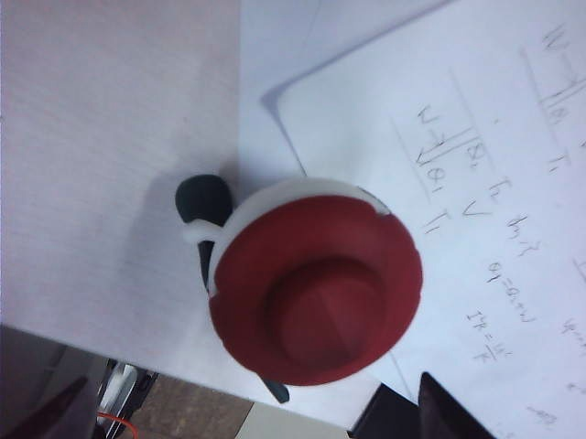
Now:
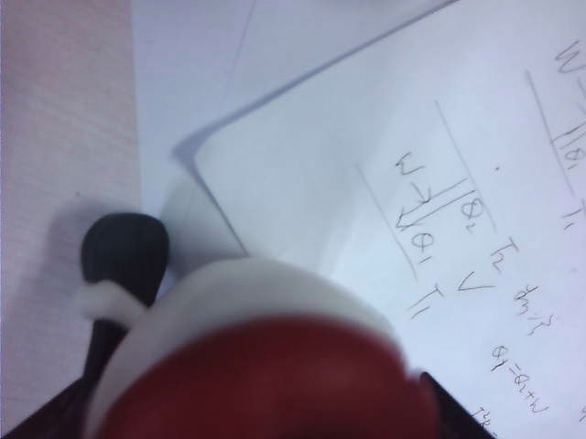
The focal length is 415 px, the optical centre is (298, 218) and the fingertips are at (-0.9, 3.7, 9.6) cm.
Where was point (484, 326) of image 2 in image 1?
[483, 245]
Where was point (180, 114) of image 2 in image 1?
[268, 72]
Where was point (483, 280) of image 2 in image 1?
[483, 208]
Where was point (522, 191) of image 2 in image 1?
[516, 140]
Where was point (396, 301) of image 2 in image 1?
[414, 219]
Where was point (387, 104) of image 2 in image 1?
[413, 69]
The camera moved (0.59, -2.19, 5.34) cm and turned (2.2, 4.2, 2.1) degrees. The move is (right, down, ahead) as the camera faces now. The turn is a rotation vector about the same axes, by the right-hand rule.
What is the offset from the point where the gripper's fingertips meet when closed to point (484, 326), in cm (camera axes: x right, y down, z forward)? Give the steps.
In image 1: (483, 245)
Lens distortion: small
Corrected for the turn = (483, 245) rotated by (-2.2, -4.2, -2.1) degrees = (449, 254)
Disparity in y = 254 - 326 = -72 px
Pixels from centre = 254 - 218 = 36 px
Depth = (focal length · move down - pixels from centre · move ahead) / disparity = (415 · (-2.19) - 36 · 5.34) / (-72) = (-908.85 - 192.24) / (-72) = -1101.09 / (-72) = 15.3 cm
Right of the camera = (x - centre x) · depth / focal length = (484 - 298) · 15.3 / 415 = 6.9 cm
Down from the camera = (y - centre y) · depth / focal length = (326 - 218) · 15.3 / 415 = 4.0 cm
Offset = (right, down, depth) - fingertips = (6.9, 4.0, 15.3) - (-0.9, 3.7, 9.6) = (7.8, 0.3, 5.7) cm
Between the fingers? no
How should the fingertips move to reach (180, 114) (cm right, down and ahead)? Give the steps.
In image 1: (268, 72)
Lens distortion: small
Corrected for the turn = (268, 72) rotated by (-2.2, -4.2, -2.1) degrees = (233, 90)
Disparity in x = 233 - 180 = 53 px
Pixels from centre = 233 - 298 = -65 px
Depth = (focal length · move right - pixels from centre · move ahead) / disparity = (415 · 0.59 - (-65) · 5.34) / 53 = (244.85 - (-347.1)) / 53 = 591.95 / 53 = 11.2 cm
Right of the camera = (x - centre x) · depth / focal length = (180 - 298) · 11.2 / 415 = -3.2 cm
Down from the camera = (y - centre y) · depth / focal length = (114 - 218) · 11.2 / 415 = -2.8 cm
Offset = (right, down, depth) - fingertips = (-3.2, -2.8, 11.2) - (-0.9, 3.7, 9.6) = (-2.3, -6.5, 1.6) cm
Between the fingers? no
